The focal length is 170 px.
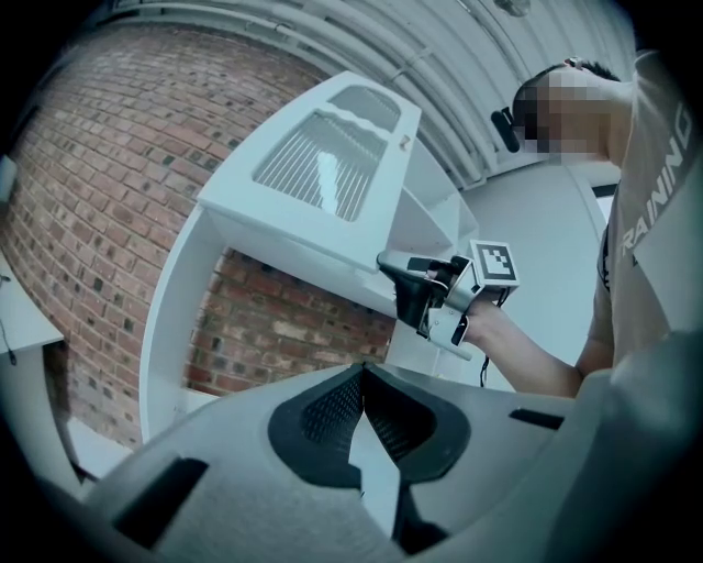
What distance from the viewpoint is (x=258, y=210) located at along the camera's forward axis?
207mm

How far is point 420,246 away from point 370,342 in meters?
0.47

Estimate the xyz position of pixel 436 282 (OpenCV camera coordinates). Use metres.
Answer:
(0.106, 0.001, 0.204)

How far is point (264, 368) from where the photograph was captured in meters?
0.48

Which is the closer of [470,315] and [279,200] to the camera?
[470,315]

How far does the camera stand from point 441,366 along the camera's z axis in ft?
2.27

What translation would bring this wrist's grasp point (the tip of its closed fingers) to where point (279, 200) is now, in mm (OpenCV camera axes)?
(-120, -174, 110)

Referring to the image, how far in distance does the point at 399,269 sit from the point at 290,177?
24.3cm

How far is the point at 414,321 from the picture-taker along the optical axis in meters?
0.25

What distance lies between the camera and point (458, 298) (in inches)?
7.01

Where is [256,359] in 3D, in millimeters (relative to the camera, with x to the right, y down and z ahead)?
(-321, 253, 465)

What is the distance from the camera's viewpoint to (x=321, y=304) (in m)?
0.60

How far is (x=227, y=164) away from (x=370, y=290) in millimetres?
346

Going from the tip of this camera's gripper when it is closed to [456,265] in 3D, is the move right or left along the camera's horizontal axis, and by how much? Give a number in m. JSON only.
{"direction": "right", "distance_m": 0.123}

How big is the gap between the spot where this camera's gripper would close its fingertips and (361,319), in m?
0.59

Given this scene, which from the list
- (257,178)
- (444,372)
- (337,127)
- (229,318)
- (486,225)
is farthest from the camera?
(486,225)

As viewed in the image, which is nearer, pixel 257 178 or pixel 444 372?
pixel 257 178

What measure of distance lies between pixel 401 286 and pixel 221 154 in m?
0.72

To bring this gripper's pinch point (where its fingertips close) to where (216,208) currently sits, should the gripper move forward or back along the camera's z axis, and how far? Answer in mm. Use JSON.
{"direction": "forward", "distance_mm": 74}

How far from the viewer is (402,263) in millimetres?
226

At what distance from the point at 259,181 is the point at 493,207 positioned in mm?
1596

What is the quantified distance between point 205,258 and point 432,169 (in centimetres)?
85.1

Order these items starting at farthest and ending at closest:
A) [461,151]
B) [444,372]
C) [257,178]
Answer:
1. [461,151]
2. [444,372]
3. [257,178]

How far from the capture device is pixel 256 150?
0.685 ft

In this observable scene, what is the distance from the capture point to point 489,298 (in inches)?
7.73

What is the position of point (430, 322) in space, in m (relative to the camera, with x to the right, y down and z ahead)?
(0.094, 0.052, 0.195)

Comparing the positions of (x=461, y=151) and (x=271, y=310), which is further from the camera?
(x=461, y=151)
